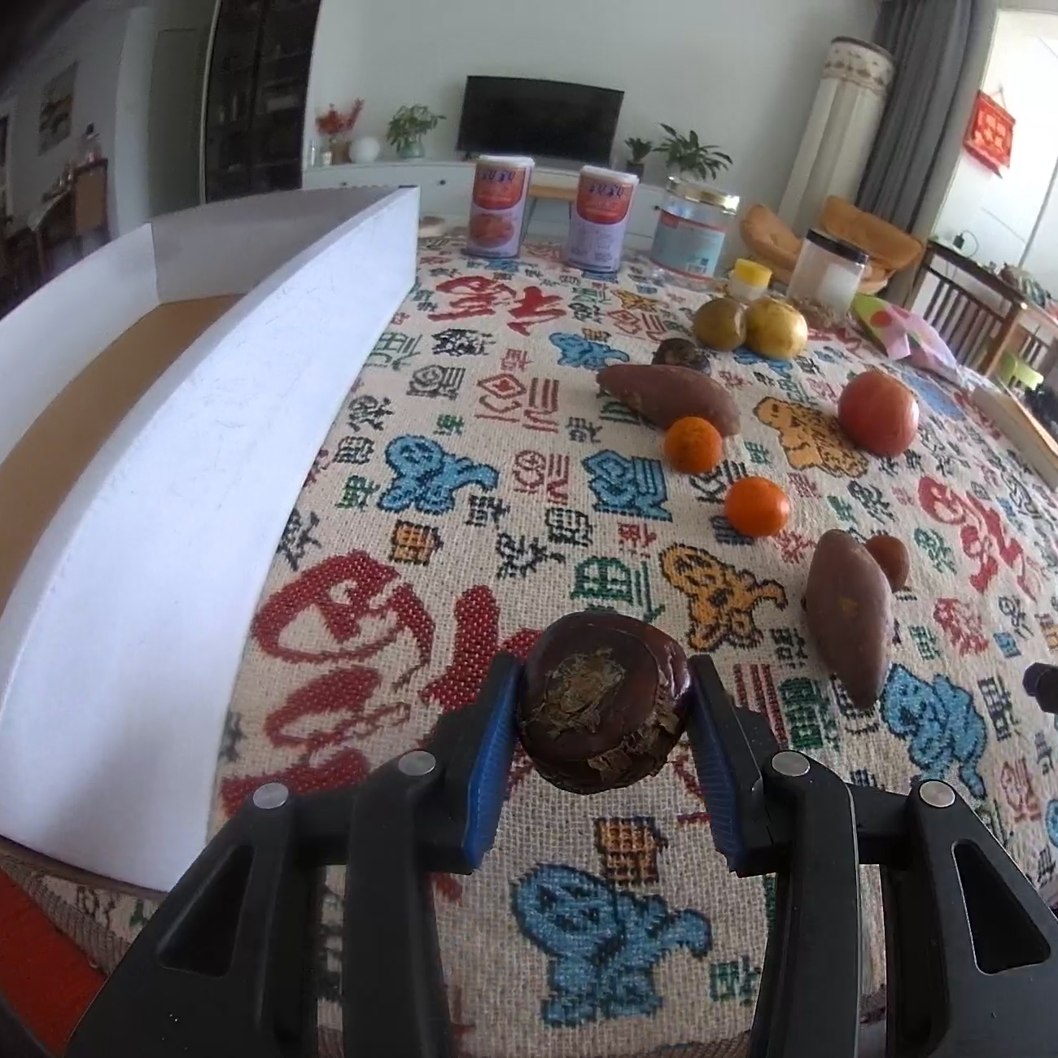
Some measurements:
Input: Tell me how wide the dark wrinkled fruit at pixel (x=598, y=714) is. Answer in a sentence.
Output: The physical width of the dark wrinkled fruit at pixel (x=598, y=714) comes out to 35 mm.
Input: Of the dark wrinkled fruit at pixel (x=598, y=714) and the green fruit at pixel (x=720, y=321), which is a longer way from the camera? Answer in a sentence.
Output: Comparing the dark wrinkled fruit at pixel (x=598, y=714) with the green fruit at pixel (x=720, y=321), the object at greater depth is the green fruit.
